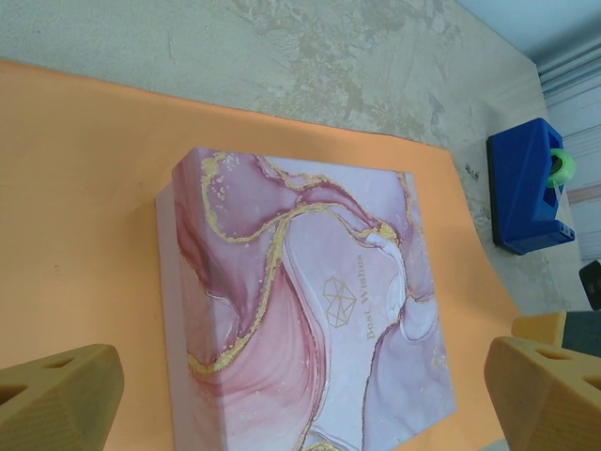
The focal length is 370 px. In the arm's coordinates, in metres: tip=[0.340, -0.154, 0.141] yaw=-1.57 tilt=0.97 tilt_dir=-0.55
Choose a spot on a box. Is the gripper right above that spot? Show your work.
Box: at (310, 311)
Going straight down, the gripper lands at: (203, 357)
Offset right in the image ~ 0.048 m
Offset up in the image ~ 0.020 m
Image right, in the arm's axes = (cos(yaw), sin(yaw)) = (cos(-1.57), sin(-1.57)) = (0.001, -1.000)
Image up, in the arm's axes = (-sin(yaw), cos(yaw)) = (1.000, 0.001)
Move = offset right * image right + offset up * image up = 0.048 * (0.001, -1.000) + 0.020 * (1.000, 0.001) = (0.020, -0.048) m
Goal = tip + move = (0.340, -0.154) + (0.020, -0.048) = (0.360, -0.202) m
Distance to move = sqrt(0.020**2 + (-0.048)**2) = 0.052 m
Lined up (within 0.02 m)? 0.052 >= 0.02, so no
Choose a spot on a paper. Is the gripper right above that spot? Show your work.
Paper: at (85, 188)
Going straight down, the gripper lands at: (203, 357)
Offset right in the image ~ -0.047 m
Offset up in the image ~ 0.082 m
Image right, in the arm's axes = (cos(yaw), sin(yaw)) = (cos(-1.57), sin(-1.57)) = (0.001, -1.000)
Image up, in the arm's axes = (-sin(yaw), cos(yaw)) = (1.000, 0.001)
Move = offset right * image right + offset up * image up = -0.047 * (0.001, -1.000) + 0.082 * (1.000, 0.001) = (0.082, 0.047) m
Goal = tip + move = (0.340, -0.154) + (0.082, 0.047) = (0.422, -0.107) m
Distance to move = sqrt(0.082**2 + 0.047**2) = 0.095 m
Lined up (within 0.02 m)? 0.095 >= 0.02, so no
